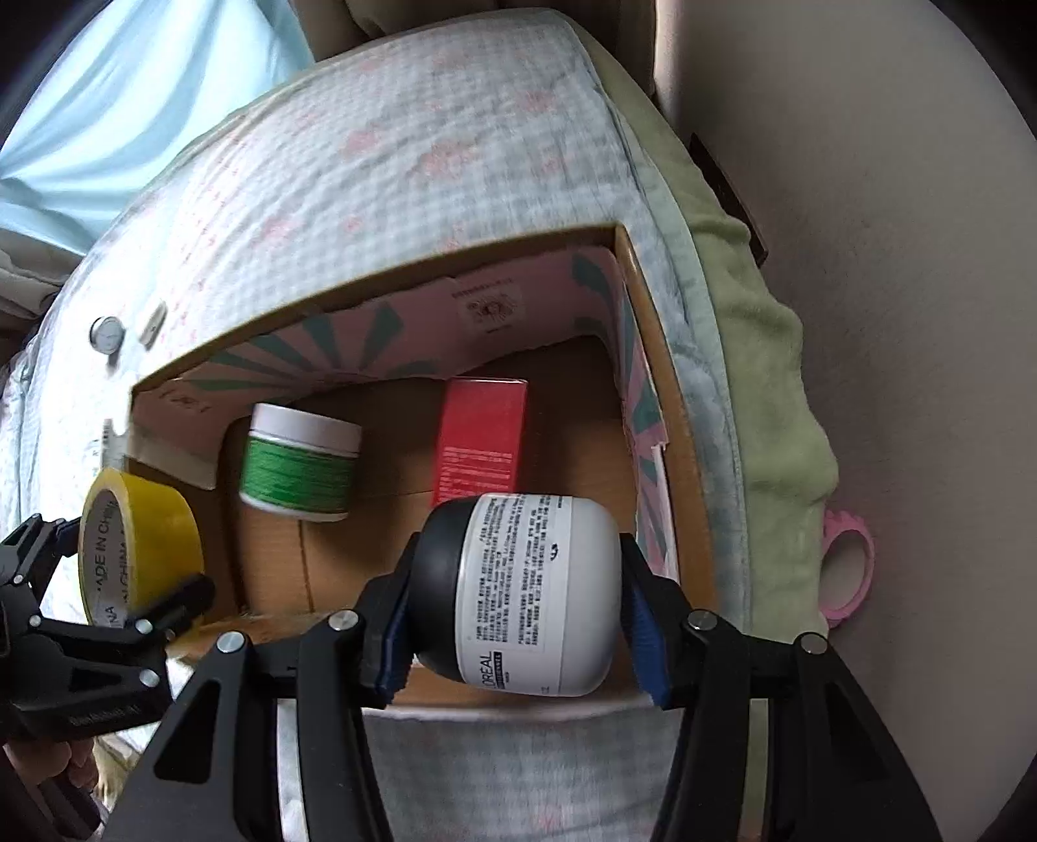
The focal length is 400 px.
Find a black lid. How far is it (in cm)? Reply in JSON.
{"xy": [437, 594], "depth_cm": 8.4}
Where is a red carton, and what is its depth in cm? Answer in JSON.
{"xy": [479, 434], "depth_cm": 18.4}
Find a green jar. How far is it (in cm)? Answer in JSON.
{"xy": [297, 462], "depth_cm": 18.1}
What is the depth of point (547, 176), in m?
0.243
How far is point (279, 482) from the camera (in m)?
0.176
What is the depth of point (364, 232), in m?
0.262
